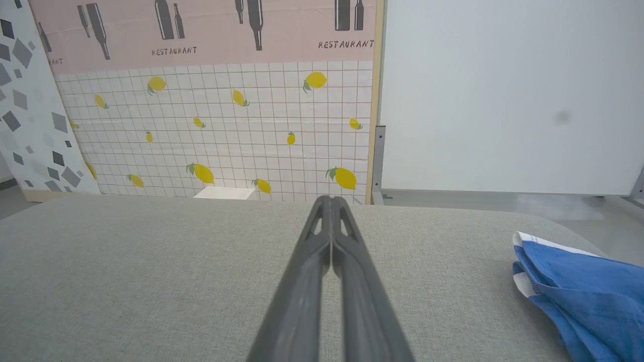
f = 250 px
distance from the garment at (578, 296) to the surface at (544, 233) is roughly 218 mm
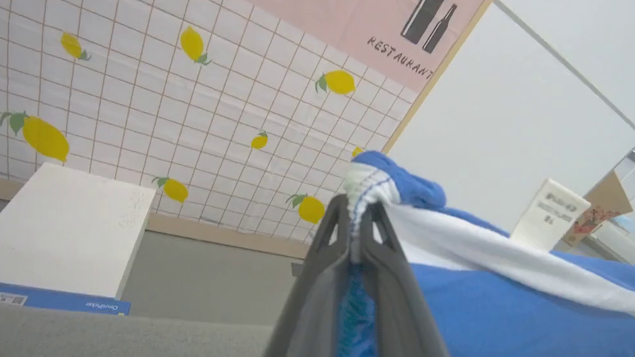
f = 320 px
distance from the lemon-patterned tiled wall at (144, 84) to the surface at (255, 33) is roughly 229 mm
